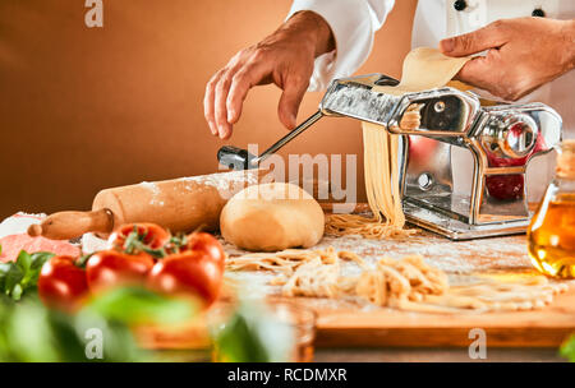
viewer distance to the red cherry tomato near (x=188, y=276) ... 69.6 centimetres
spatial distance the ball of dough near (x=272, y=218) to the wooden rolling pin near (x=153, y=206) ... 12.5 centimetres
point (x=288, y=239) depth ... 89.8 centimetres
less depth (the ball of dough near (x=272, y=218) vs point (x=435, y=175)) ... the ball of dough near (x=272, y=218)
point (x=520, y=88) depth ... 95.9 centimetres
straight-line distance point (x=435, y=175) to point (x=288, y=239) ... 22.8 centimetres
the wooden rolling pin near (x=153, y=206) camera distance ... 93.4 centimetres
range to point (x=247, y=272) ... 84.1 centimetres
